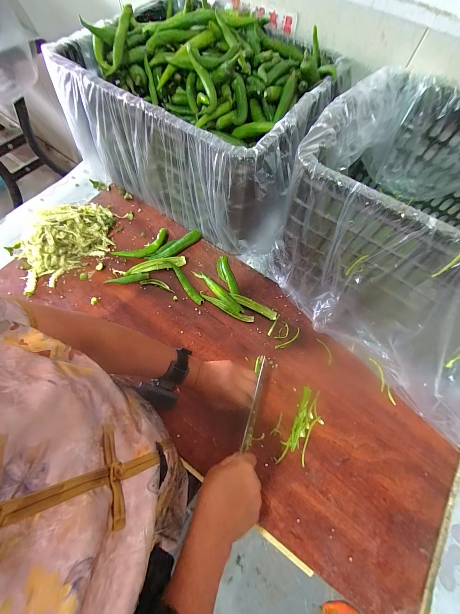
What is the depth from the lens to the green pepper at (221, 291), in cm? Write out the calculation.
Opposite edges: (193, 274), (244, 312)
Real span across the view ~ 14.1 cm
Span in the image = sqrt((244 - 193)**2 + (312 - 274)**2) = 64 px
Focal length ~ 240 px
Distance = focal length * real span / span in the image = 240 * 14.1 / 64 = 52.9 cm
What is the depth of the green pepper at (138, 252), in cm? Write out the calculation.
Opposite edges: (113, 255), (167, 230)
Real span across the view ~ 14.1 cm
Span in the image = sqrt((167 - 113)**2 + (255 - 230)**2) = 60 px
Distance = focal length * real span / span in the image = 240 * 14.1 / 60 = 56.4 cm
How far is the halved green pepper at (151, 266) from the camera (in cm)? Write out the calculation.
Opposite edges: (125, 272), (187, 262)
Real span across the view ~ 14.3 cm
Span in the image = sqrt((187 - 125)**2 + (272 - 262)**2) = 63 px
Distance = focal length * real span / span in the image = 240 * 14.3 / 63 = 54.5 cm
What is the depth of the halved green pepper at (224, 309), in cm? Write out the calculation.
Opposite edges: (200, 294), (253, 321)
Real span across the view ~ 13.1 cm
Span in the image = sqrt((253 - 200)**2 + (321 - 294)**2) = 59 px
Distance = focal length * real span / span in the image = 240 * 13.1 / 59 = 53.3 cm
